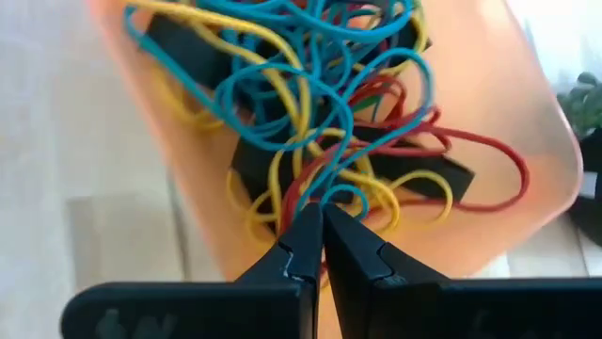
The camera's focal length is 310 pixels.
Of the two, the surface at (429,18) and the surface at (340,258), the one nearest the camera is the surface at (340,258).
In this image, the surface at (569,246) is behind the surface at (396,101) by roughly 2.6 centimetres.
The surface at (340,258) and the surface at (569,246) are 18.7 centimetres apart.
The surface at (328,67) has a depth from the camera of 13.8 centimetres.
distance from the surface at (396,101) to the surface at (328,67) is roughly 4.5 centimetres
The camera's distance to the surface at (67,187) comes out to 13.3 centimetres.
